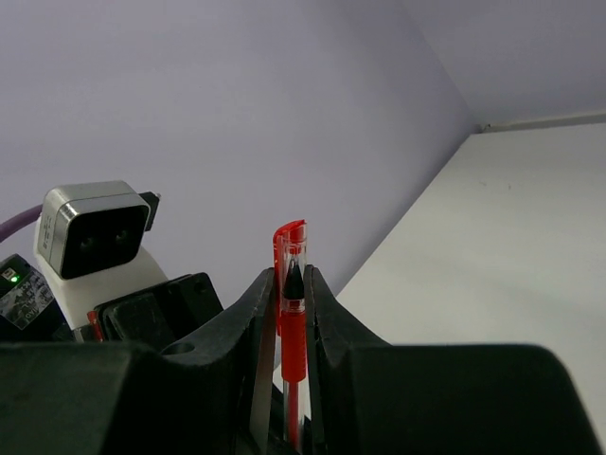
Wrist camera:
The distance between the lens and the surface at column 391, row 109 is 27.4 in.
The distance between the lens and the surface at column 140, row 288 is 7.8 in.
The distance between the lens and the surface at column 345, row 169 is 27.0 in.
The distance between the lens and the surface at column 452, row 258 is 21.9 in.
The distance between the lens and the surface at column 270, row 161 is 25.1 in.
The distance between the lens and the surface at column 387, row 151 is 27.9 in.
